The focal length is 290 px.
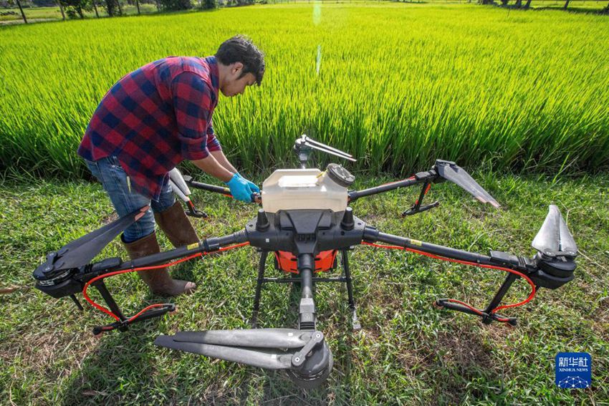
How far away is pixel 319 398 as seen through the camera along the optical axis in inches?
65.1

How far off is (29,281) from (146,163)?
5.28ft

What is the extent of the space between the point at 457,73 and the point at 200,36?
675cm

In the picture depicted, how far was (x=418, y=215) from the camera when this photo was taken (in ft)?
9.48

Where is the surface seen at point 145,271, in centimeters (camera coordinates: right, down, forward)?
(-109, 47, 197)

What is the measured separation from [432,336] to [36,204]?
3926 millimetres

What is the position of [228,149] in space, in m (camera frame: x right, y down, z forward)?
(-0.89, -0.63, 3.37)

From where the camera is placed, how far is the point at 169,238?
236 centimetres

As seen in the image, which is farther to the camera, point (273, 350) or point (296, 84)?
point (296, 84)

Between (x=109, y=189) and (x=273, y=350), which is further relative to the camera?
(x=109, y=189)

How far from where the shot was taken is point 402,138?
10.6 ft

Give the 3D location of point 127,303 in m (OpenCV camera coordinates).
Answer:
(-1.32, 0.75, 2.14)

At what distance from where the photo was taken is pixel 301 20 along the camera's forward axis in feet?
39.4

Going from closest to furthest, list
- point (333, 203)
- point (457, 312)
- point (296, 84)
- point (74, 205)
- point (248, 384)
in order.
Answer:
point (333, 203) < point (248, 384) < point (457, 312) < point (74, 205) < point (296, 84)

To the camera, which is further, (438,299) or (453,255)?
(438,299)

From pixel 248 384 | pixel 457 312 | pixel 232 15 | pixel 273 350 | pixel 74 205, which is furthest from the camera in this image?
pixel 232 15

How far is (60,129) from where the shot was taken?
10.6ft

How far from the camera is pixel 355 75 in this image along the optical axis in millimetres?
4496

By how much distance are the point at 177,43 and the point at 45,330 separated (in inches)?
278

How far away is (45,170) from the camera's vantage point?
11.3ft

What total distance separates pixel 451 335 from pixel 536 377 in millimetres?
471

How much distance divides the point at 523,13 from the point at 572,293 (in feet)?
54.1

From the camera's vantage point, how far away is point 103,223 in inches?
114
